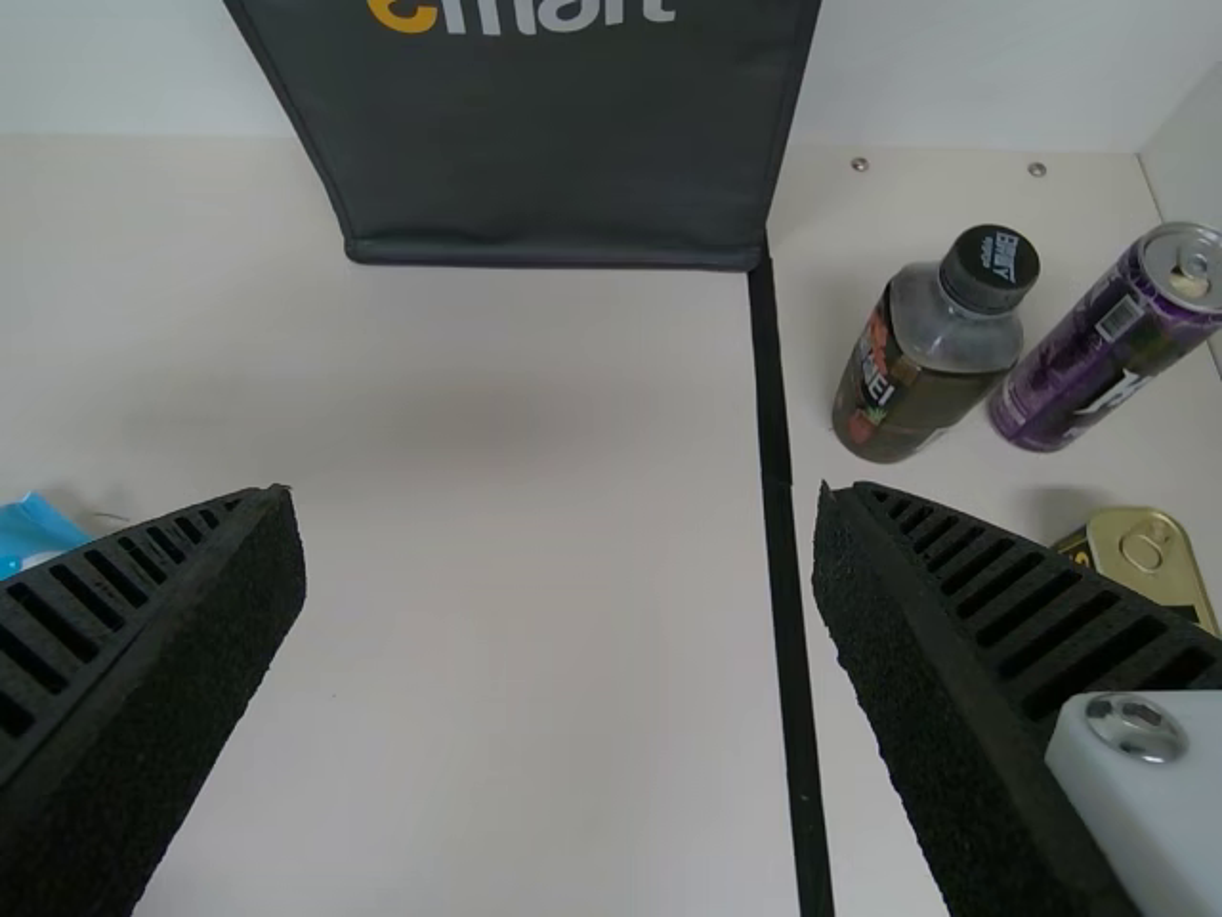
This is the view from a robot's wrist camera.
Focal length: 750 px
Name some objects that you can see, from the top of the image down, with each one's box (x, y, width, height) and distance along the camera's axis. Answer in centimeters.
- black emart bag: [225, 0, 594, 269], 44.4 cm
- purple drink can: [989, 224, 233, 227], 35.9 cm
- dark plastic bottle: [832, 225, 209, 237], 36.9 cm
- blue plastic object: [0, 491, 92, 88], 43.9 cm
- gold tin can: [1052, 508, 170, 128], 41.2 cm

